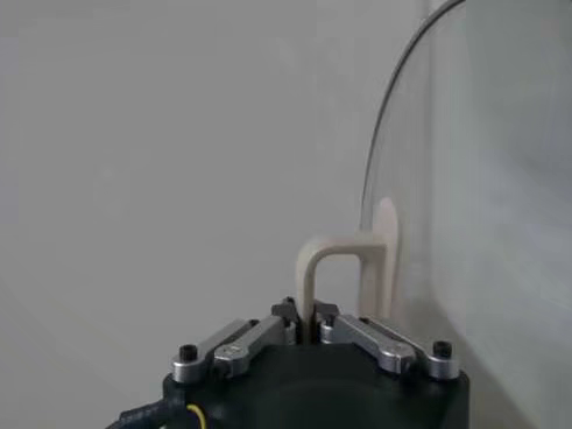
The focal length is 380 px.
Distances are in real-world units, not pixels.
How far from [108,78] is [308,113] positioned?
0.810 ft

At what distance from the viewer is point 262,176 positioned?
1.639 ft

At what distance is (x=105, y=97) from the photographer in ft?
1.53

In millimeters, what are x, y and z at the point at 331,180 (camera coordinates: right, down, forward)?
(60, -45, 506)

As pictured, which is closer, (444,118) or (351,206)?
(444,118)

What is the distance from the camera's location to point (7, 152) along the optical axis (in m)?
0.48

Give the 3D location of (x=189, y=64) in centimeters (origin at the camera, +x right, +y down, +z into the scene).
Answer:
(-11.7, -18.1, 46.3)

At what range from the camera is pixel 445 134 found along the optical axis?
1.451 ft

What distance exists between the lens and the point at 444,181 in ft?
1.50

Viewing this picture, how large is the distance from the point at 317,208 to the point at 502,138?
0.24m

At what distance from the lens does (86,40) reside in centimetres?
45.0

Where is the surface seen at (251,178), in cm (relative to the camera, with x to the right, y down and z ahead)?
(-4.6, -4.6, 49.9)

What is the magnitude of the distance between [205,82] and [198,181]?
0.12 metres

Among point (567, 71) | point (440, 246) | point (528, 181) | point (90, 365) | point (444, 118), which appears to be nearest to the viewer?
point (567, 71)

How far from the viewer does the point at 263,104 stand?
479 mm

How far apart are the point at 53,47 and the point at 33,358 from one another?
42.8cm

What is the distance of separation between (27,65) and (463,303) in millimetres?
588

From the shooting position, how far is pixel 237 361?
0.504 ft

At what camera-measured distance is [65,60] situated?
45.5cm

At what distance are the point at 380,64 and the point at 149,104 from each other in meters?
0.29

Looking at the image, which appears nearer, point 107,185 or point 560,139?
point 560,139

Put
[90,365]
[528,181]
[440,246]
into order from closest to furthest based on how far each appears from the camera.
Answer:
[528,181] < [440,246] < [90,365]

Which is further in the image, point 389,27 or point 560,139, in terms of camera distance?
point 389,27
